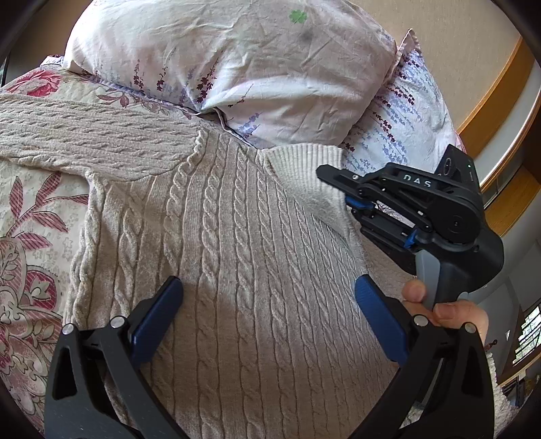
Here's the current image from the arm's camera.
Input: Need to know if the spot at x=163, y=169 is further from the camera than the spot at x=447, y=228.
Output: Yes
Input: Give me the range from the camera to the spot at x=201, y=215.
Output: 15.3 cm
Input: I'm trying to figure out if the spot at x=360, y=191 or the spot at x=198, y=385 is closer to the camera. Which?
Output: The spot at x=198, y=385
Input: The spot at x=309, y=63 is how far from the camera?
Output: 21.3 cm
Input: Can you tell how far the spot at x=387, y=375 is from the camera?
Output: 15.5 cm
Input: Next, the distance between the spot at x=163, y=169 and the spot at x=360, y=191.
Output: 16.6 cm
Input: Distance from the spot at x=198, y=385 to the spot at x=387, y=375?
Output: 20.6 cm
